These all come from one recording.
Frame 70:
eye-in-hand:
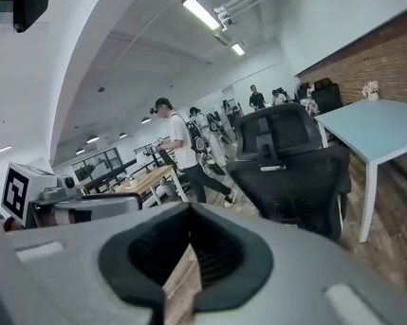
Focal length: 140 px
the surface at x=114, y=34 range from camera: 171 cm.
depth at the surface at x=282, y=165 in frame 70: 48 cm.
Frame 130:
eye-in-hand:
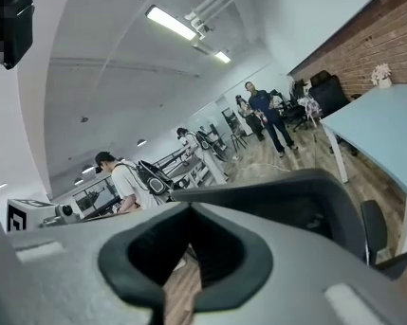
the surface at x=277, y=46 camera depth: 295 cm.
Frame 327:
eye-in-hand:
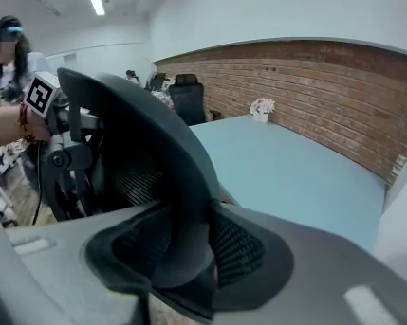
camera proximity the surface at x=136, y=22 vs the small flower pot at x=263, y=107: The small flower pot at x=263, y=107.
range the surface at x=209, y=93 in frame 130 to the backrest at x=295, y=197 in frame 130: 618 cm.
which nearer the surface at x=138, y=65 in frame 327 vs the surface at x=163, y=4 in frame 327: The surface at x=163, y=4 in frame 327.
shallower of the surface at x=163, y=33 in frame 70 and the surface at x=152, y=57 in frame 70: The surface at x=163, y=33 in frame 70.
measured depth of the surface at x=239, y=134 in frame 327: 99 cm.
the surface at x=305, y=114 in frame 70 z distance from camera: 43 cm.
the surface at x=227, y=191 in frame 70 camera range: 227 cm.
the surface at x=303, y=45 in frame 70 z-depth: 213 cm.
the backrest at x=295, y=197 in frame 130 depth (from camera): 14 cm.
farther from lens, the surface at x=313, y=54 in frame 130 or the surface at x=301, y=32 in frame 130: The surface at x=313, y=54 in frame 130.
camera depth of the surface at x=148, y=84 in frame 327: 366 cm.
